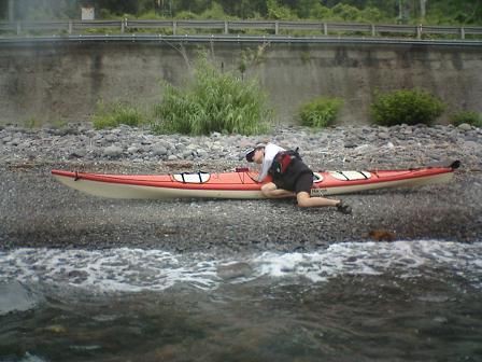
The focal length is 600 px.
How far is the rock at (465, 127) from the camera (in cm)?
1345.7
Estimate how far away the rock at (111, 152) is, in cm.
906.2
